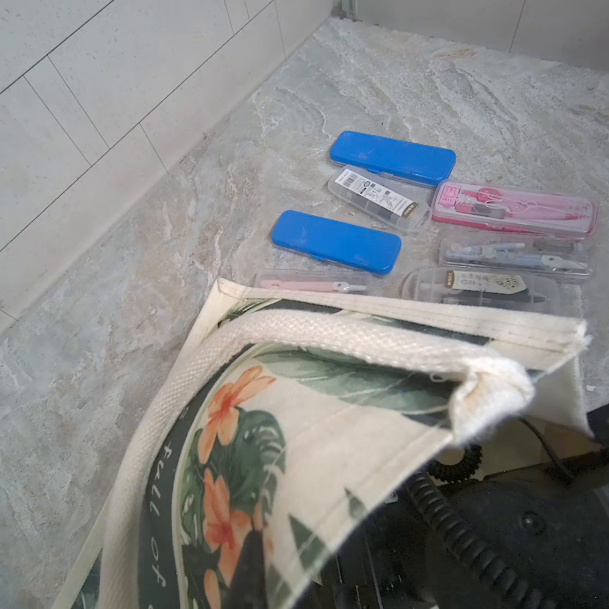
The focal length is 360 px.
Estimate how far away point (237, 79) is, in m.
0.608
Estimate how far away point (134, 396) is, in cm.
42.7
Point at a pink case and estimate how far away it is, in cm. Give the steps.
Pixel: (470, 204)
Edge pixels: (511, 231), (517, 188)
Apparent size = sqrt((517 - 511)**2 + (231 - 188)**2) = 43 px
Physical size ~ 4.8 cm
Distance from the camera = focal length * physical size / apparent size = 360 * 4.8 / 43 = 40.2 cm
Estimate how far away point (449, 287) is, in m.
0.389
